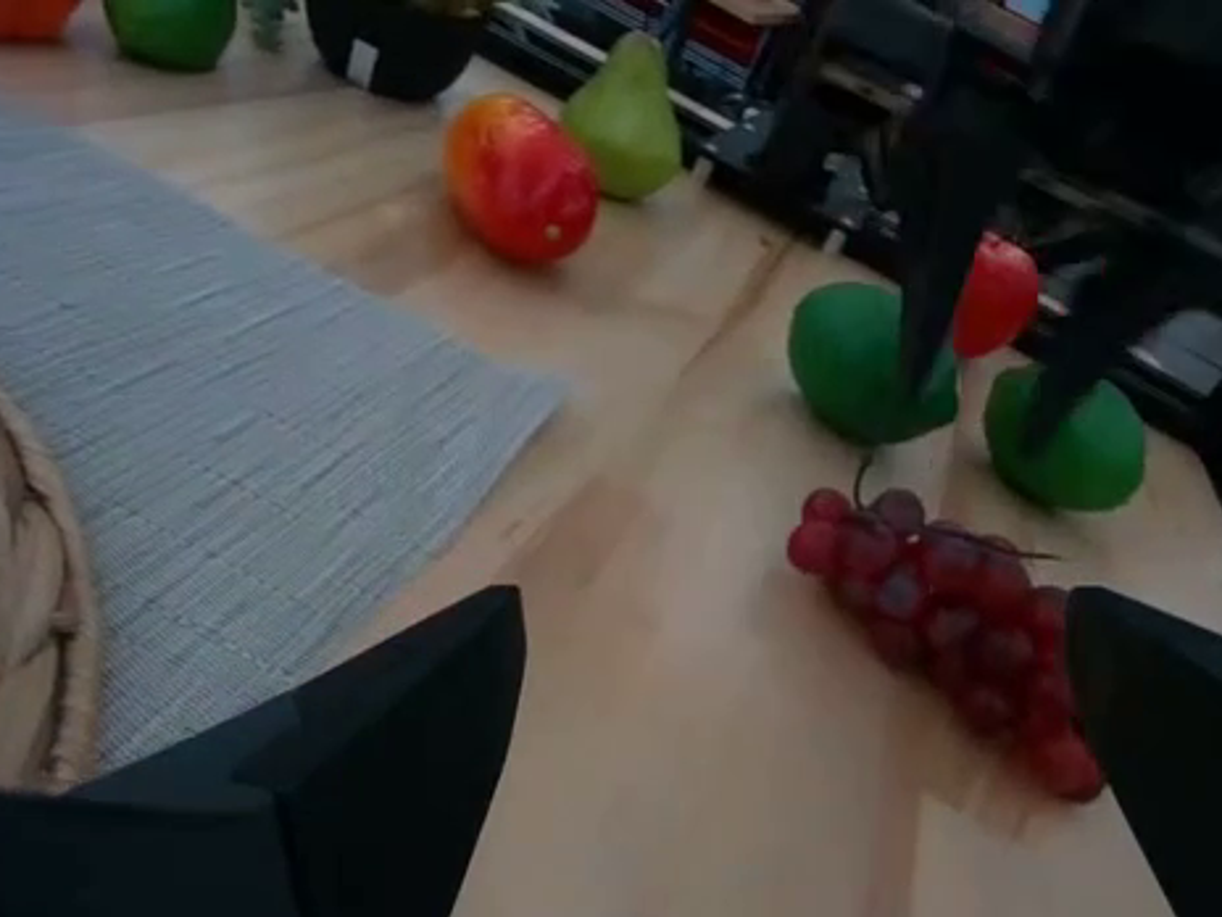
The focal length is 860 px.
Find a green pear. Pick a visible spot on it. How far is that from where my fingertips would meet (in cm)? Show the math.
Where the fingertips would meet: pixel (806, 630), depth ≈ 11.0 cm
Green pear: pixel (620, 114), depth ≈ 48.6 cm
Ahead = object depth - fingertip depth = 48.6 - 11.0 = 37.6 cm
Right of the fingertips ≈ -7.1 cm
Down from the fingertips ≈ -22.9 cm
Distance = √(ahead² + right² + down²) = √(37.6² + (-7.1)² + (-22.9)²) = 44.6 cm
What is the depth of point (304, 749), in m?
0.063
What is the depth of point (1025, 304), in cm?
51.8
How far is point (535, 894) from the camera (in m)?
0.188
